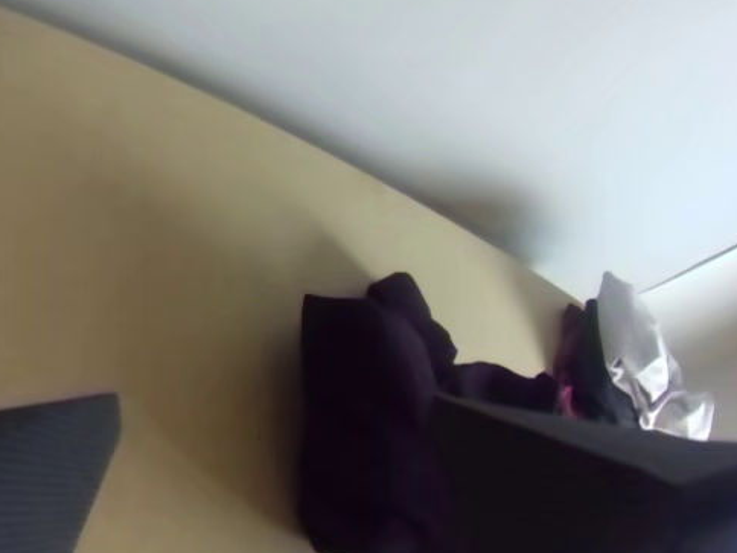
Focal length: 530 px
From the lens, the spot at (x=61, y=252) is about 12.4 in away.
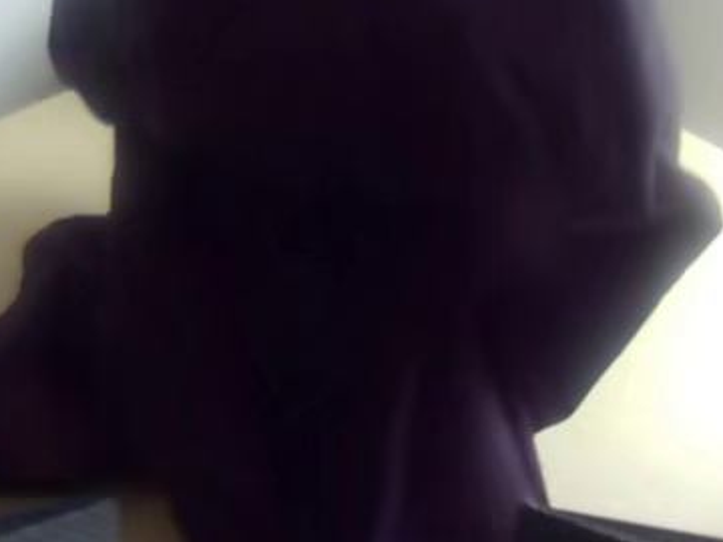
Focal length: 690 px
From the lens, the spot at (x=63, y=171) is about 16.9 in away.
